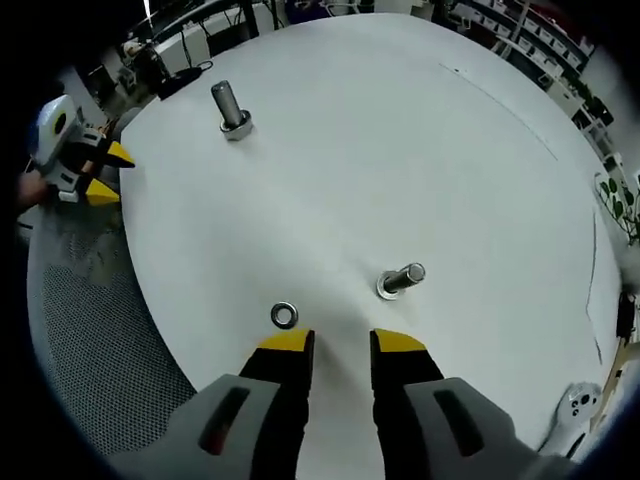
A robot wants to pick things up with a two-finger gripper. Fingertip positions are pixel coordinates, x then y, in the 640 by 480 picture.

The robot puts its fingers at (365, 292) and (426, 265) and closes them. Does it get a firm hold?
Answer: Yes

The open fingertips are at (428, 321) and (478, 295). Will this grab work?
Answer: No

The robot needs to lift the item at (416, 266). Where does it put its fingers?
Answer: [[379, 263], [417, 297]]

